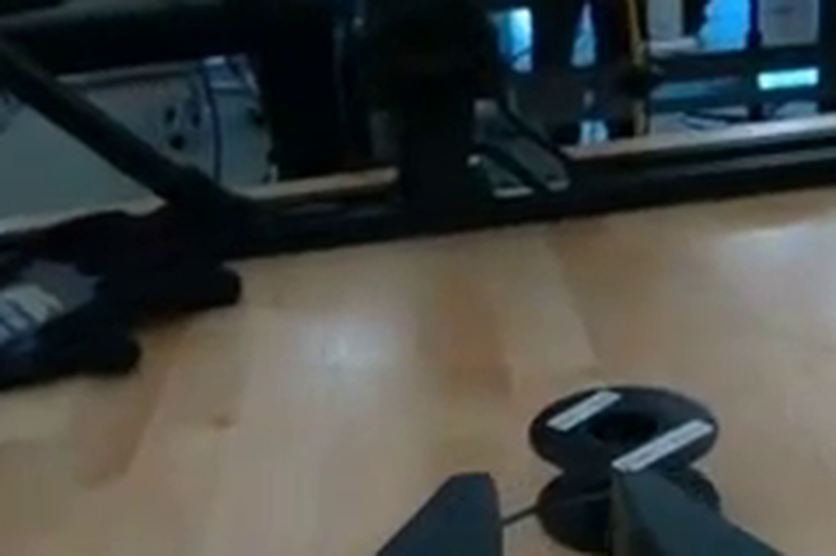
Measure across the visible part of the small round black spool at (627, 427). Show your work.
Actual size ≈ 6.7 cm
Edge pixels: (529, 437), (714, 420)
Size in pixels = √((714 - 529)² + (437 - 420)²) = 186 px
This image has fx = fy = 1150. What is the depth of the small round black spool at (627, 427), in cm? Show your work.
Distance = focal length × actual size / size in pixels = 1150 × 6.7 / 186 = 41.4 cm
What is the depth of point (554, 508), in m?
0.42
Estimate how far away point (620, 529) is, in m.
0.10
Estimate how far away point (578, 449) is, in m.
0.40
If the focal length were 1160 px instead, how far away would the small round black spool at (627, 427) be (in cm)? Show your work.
Distance = focal length × actual size / size in pixels = 1160 × 6.7 / 186 = 41.8 cm
